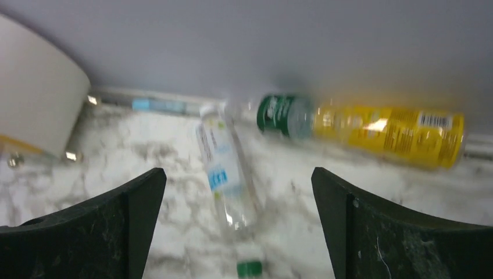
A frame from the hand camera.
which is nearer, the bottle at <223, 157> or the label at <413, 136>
the label

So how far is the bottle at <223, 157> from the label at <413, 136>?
about 240mm

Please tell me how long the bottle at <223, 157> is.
about 219mm

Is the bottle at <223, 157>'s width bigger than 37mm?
yes

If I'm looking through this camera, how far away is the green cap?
about 312mm

